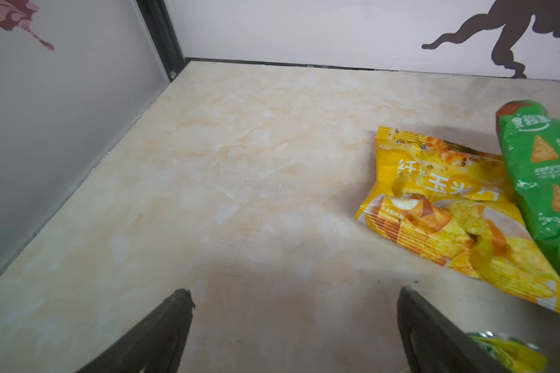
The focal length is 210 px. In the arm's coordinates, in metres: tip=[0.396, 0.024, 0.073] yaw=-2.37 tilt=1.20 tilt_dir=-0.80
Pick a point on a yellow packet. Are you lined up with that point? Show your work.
Yellow packet: at (445, 210)
Going straight down, the gripper lands at: (289, 329)
Gap right in the image: about 0.113 m
Gap up in the image: about 0.062 m
Image right, in the arm's axes = (cos(yaw), sin(yaw)) = (cos(-2.37), sin(-2.37)) = (-0.717, -0.697)
Image up, in the arm's axes = (-sin(yaw), cos(yaw)) = (0.697, -0.717)
Move = gap right * image right + gap up * image up = 0.113 * (-0.717, -0.697) + 0.062 * (0.697, -0.717) = (-0.038, -0.123) m
New position = tip + move = (0.396, 0.024) + (-0.038, -0.123) = (0.358, -0.099) m
Distance to move = sqrt((-0.038)^2 + (-0.123)^2) = 0.129 m
Lined up (within 0.02 m)? 0.129 >= 0.02, so no
